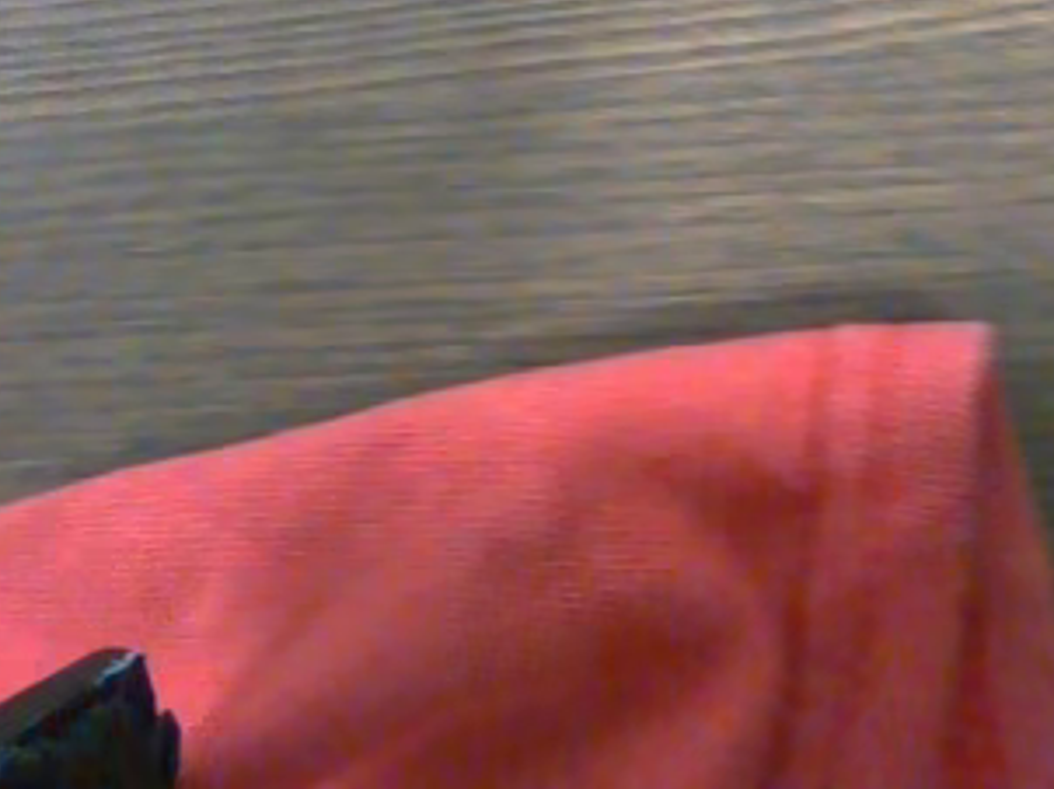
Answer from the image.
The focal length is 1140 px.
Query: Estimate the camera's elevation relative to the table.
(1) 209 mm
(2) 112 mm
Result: (2)
